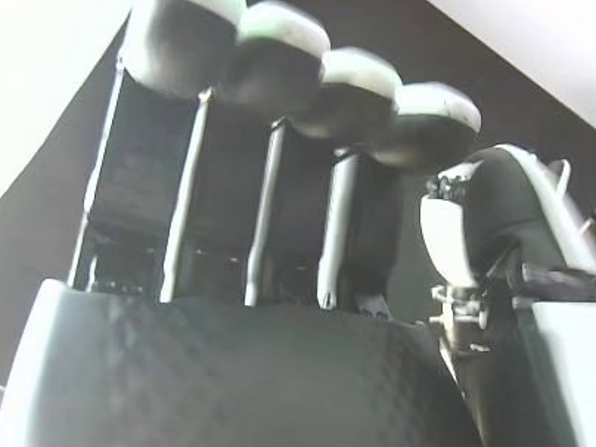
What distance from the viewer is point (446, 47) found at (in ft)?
2.88

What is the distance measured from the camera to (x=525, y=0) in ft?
2.08

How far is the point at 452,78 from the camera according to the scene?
886 millimetres

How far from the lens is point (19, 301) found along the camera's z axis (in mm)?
1014

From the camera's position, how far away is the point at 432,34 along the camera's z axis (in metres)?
0.88

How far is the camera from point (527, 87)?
86.1 cm

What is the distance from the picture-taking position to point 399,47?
89.7 cm

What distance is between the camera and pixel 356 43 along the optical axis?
0.91 metres
